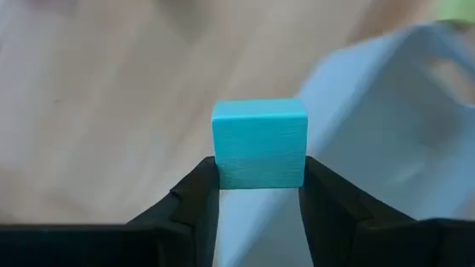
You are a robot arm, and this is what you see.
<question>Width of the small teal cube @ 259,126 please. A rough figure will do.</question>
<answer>3 centimeters</answer>
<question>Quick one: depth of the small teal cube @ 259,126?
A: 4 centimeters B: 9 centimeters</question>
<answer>B</answer>
